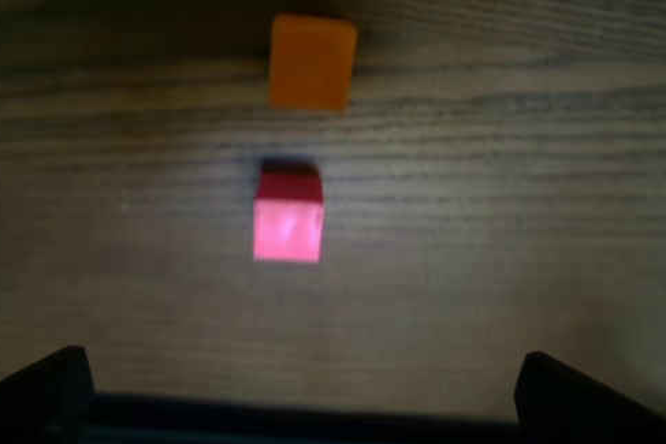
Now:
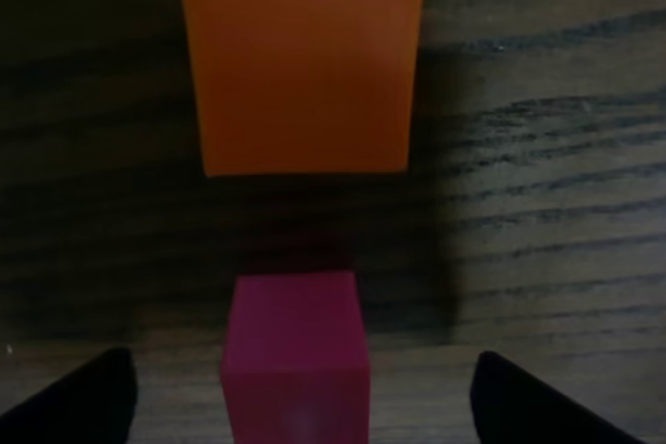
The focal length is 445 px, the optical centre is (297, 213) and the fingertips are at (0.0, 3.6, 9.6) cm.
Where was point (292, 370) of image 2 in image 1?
[286, 202]
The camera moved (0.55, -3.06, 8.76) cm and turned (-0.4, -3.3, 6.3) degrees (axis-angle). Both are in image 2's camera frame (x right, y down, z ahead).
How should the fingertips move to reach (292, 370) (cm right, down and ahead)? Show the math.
In image 1: (286, 202)
Lens distortion: small
Without the rotation = (286, 202) rotated by (0.4, 3.3, -6.3) degrees = (310, 199)
Disparity in y = 199 - 370 = -171 px
Pixels from centre = 199 - 213 = -14 px
Depth = (focal length × move down - pixels from centre × move ahead) / disparity = (445 × (-3.06) - (-14) × 8.76) / (-171) = (-1361.7 - (-122.64)) / (-171) = -1239.06 / (-171) = 7.2 cm
Right of the camera = (x - centre x) × depth / focal length = (292 - 297) × 7.2 / 445 = -0.1 cm
Down from the camera = (y - centre y) × depth / focal length = (370 - 213) × 7.2 / 445 = 2.5 cm
From the fingertips = (right, down, depth) - fingertips = (-0.1, 2.5, 7.2) - (0.0, 3.6, 9.6) = (-0.1, -1.1, -2.4) cm
Would the fingertips close on that exact spot? no
